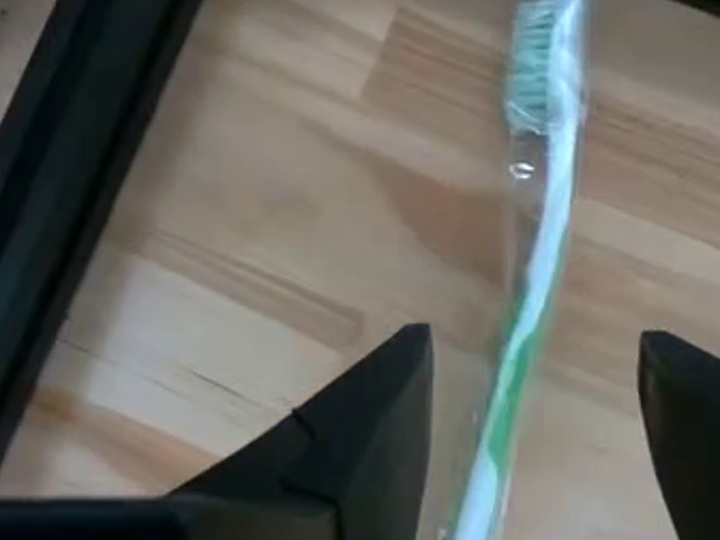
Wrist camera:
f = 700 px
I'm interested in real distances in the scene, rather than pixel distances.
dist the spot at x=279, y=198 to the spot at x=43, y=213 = 5 centimeters.
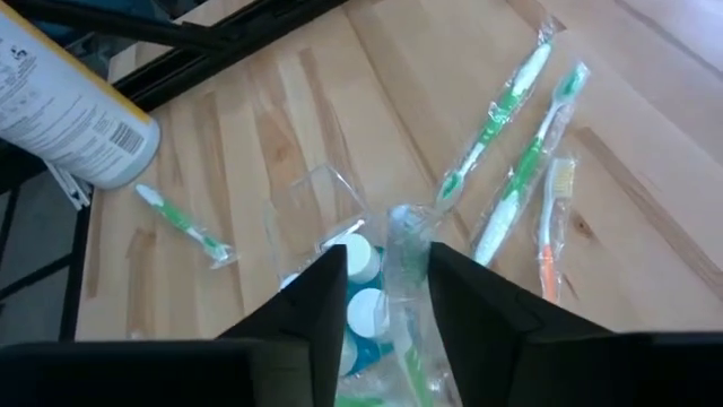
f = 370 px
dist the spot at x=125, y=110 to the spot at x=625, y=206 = 48 centimeters.
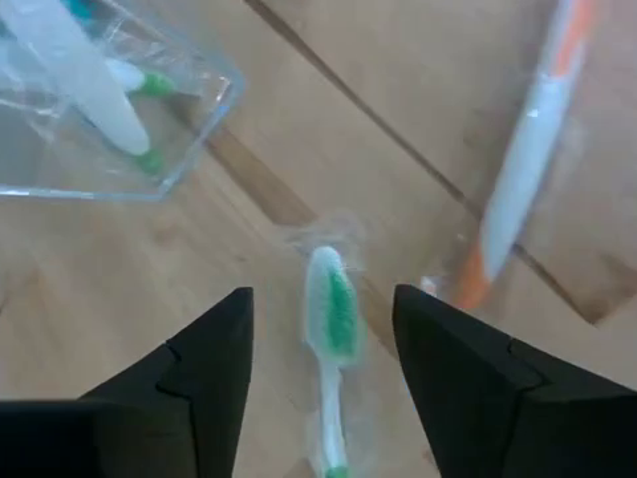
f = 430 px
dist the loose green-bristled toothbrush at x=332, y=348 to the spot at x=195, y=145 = 8 centimeters.
